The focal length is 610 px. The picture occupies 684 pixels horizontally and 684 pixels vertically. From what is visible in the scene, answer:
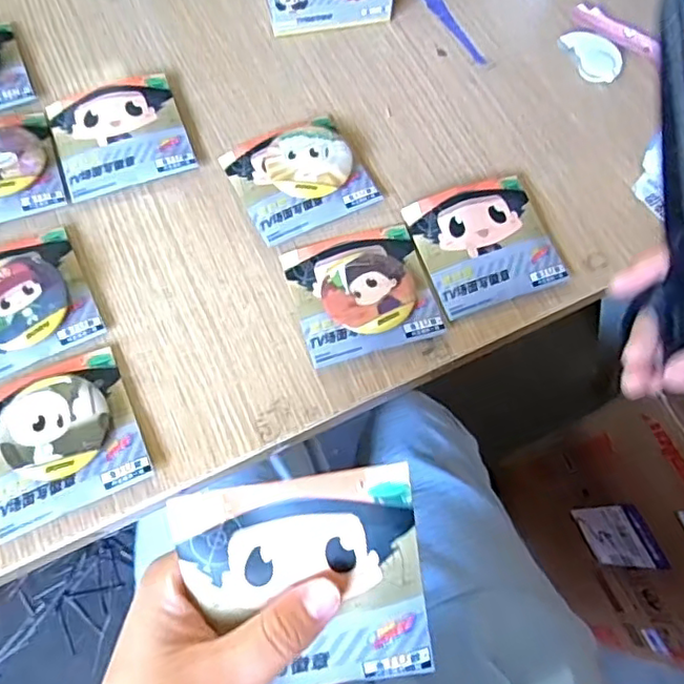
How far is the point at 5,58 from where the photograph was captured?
433mm

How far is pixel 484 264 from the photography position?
15.08 inches

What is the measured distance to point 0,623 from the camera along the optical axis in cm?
94.2

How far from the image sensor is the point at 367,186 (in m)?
0.40

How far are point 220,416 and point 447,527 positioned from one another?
25.7 cm

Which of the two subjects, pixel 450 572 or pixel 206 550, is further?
pixel 450 572

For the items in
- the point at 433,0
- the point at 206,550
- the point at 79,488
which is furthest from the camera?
the point at 433,0

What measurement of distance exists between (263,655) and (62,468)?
177 mm

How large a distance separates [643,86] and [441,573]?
405 mm

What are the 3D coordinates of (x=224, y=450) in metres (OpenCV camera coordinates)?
(-0.066, 0.061, 0.347)

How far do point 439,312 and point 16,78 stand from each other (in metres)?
0.34

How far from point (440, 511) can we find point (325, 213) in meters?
0.28

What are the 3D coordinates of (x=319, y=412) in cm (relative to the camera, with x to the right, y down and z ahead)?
(-1.3, 4.1, 35.6)

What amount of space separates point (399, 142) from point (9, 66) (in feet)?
0.92

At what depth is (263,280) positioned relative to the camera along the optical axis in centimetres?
38.5

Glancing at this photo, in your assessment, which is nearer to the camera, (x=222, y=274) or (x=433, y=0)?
(x=222, y=274)

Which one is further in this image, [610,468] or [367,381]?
[610,468]

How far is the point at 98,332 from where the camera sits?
0.36 meters

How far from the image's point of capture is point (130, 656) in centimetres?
21.2

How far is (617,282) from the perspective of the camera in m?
0.27

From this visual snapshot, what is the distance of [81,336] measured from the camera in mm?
363

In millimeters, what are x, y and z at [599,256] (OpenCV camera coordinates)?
(168, -56, 395)

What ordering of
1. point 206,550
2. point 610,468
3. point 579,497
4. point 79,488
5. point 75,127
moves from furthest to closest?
point 579,497, point 610,468, point 75,127, point 79,488, point 206,550
